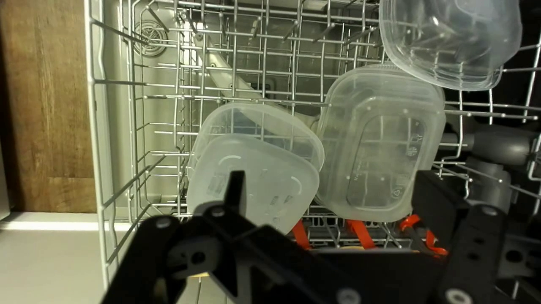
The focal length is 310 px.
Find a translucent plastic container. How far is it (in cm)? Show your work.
Position in the image: (382, 123)
Edge pixels: (357, 219), (396, 67)
Apparent size = sqrt((396 - 357)**2 + (219 - 67)**2) = 157 px
Actual size ~ 20.7 cm
Depth = focal length * actual size / apparent size = 310 * 20.7 / 157 = 40.9 cm
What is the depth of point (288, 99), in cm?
43.9
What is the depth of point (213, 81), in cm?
44.6
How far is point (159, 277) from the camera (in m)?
0.084
